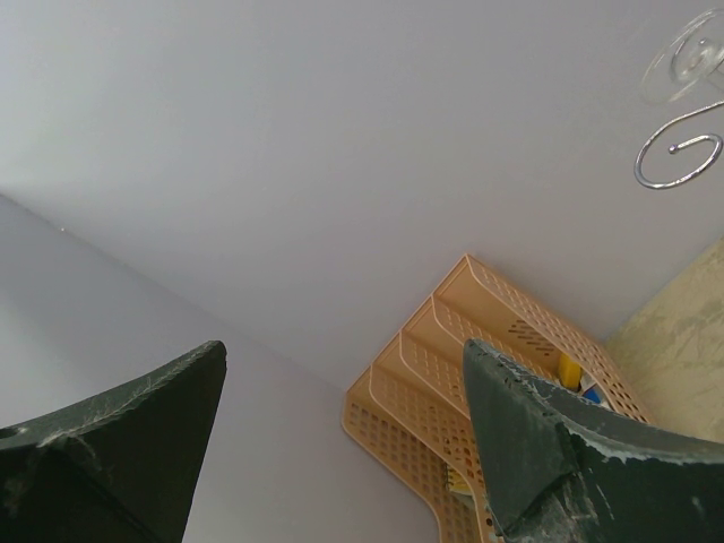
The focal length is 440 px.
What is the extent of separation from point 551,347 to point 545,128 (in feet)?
1.110

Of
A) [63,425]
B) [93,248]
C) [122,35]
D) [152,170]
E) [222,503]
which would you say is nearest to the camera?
[63,425]

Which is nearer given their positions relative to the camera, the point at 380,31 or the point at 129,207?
the point at 380,31

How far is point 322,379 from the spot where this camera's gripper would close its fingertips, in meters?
0.636

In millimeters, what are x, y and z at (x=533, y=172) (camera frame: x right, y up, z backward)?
(226, 140, -597)

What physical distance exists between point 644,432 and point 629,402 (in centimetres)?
56.9

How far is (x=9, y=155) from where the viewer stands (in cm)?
61.7

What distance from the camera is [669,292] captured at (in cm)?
63.4

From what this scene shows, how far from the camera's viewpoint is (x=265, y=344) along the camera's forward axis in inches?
28.99

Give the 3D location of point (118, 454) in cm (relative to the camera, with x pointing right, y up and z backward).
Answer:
(-4.8, -3.4, -8.3)

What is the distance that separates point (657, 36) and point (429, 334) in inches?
19.12

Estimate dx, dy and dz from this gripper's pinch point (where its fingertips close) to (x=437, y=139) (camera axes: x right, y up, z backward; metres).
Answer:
(0.101, 0.205, -0.437)

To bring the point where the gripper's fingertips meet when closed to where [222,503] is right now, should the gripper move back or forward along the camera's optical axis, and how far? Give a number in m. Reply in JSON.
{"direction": "forward", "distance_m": 0.348}

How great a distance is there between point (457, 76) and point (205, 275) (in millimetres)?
464

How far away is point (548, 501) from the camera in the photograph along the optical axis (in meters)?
0.081

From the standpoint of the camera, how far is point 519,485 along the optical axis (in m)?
0.096

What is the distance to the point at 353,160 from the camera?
59.9 cm

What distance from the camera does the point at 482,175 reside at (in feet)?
1.976

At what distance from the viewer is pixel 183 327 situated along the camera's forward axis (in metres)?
0.659

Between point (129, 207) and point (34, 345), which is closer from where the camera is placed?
point (34, 345)

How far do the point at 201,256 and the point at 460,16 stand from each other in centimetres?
48.4

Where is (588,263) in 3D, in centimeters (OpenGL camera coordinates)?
(32.7, 1.8, -64.6)

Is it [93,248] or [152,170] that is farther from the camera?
[93,248]

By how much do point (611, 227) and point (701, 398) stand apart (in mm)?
244

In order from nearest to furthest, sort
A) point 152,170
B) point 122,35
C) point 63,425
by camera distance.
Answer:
point 63,425 → point 122,35 → point 152,170

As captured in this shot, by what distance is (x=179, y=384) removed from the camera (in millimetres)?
111

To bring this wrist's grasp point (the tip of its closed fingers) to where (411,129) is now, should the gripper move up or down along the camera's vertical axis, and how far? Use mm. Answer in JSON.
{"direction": "up", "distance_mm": 217}
